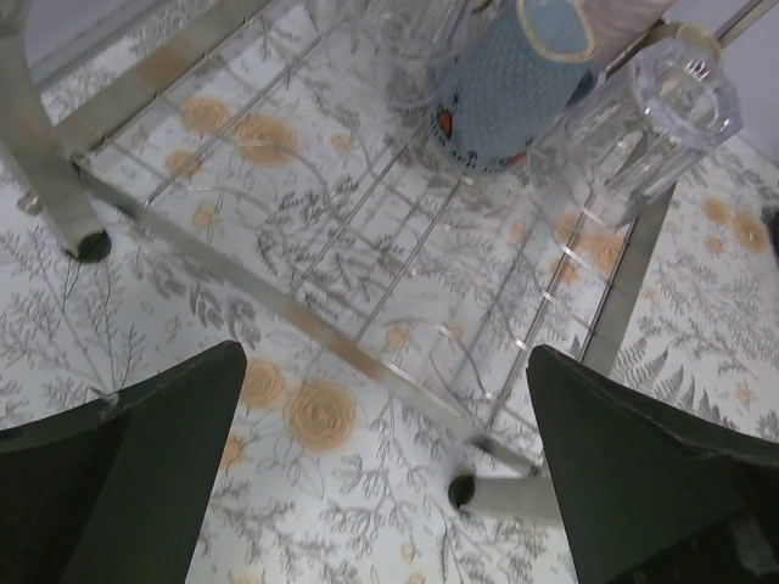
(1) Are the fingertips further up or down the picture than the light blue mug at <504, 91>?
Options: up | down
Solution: down
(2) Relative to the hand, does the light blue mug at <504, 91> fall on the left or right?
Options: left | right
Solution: right
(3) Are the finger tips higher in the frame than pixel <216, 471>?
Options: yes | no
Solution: yes
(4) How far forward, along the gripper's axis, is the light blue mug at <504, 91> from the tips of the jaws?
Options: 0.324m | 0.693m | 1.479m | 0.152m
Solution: 0.152m
